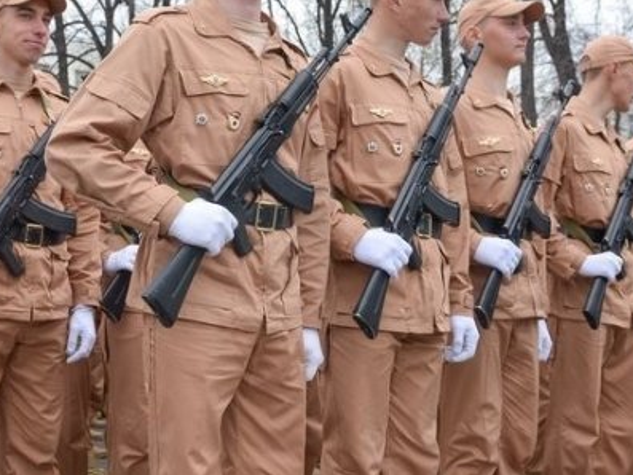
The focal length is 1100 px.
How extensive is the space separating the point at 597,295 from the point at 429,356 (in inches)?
46.7

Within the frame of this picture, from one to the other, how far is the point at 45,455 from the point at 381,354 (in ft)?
4.88

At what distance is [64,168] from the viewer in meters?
3.22

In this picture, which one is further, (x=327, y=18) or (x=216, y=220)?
(x=327, y=18)

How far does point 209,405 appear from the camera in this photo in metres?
3.20

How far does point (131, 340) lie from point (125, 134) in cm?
179

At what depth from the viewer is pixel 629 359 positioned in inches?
203

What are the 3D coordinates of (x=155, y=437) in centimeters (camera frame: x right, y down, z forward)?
(-49, 61, 329)

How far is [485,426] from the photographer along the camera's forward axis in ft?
14.2

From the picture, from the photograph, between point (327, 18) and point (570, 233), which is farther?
point (327, 18)

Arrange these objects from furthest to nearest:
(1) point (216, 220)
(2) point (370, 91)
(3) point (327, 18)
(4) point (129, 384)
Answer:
(3) point (327, 18), (4) point (129, 384), (2) point (370, 91), (1) point (216, 220)

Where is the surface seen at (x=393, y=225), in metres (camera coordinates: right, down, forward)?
(0.27, -0.04, 3.95)

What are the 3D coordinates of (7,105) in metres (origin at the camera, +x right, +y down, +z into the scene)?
(-1.30, -0.55, 4.54)

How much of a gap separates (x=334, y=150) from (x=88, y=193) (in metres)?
1.13

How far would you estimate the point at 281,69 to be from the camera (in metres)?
3.56

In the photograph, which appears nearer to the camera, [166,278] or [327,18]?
[166,278]

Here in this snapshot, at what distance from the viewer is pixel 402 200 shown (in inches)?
157

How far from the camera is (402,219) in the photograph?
396cm

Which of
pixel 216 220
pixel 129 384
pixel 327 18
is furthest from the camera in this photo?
pixel 327 18

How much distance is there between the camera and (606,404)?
5.18 metres

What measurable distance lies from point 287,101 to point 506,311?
1.60m

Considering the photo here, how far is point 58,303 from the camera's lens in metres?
4.39

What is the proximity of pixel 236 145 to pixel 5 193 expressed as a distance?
137cm
